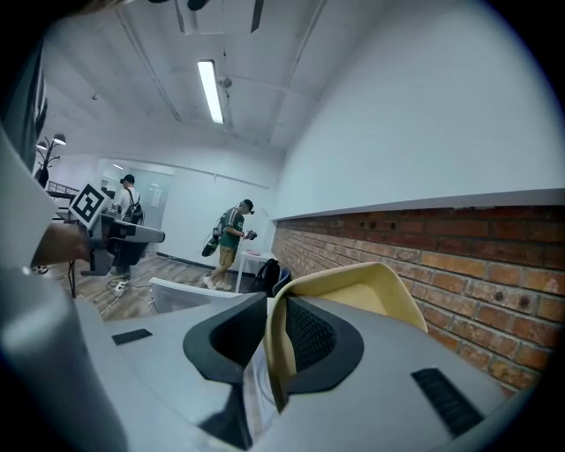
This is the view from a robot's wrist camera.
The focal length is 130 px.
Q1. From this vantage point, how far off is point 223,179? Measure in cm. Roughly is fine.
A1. 274 cm

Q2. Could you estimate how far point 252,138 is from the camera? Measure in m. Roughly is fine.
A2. 2.79 m

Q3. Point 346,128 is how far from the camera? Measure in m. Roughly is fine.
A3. 0.73 m

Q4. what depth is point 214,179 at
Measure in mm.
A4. 2701 mm

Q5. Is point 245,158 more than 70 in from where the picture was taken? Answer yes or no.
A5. Yes

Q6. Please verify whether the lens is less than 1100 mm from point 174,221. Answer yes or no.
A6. No

